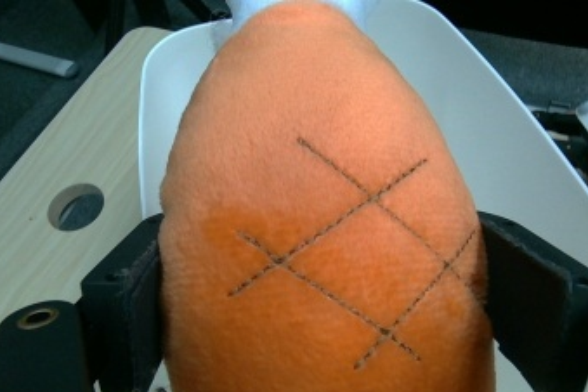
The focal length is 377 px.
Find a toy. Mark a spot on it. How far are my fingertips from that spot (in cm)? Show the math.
Where the fingertips would meet: pixel (325, 229), depth ≈ 11.2 cm
Toy: pixel (323, 226), depth ≈ 6.7 cm
Forward = object depth - fingertip depth = 6.7 - 11.2 = -4.5 cm
Right of the fingertips ≈ -0.5 cm
Down from the fingertips ≈ -0.3 cm
Total distance = √(forward² + right² + down²) = √((-4.5)² + (-0.5)² + (-0.3)²) = 4.5 cm
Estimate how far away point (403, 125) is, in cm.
7.3
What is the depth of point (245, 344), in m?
0.07
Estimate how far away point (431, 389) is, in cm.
7.0
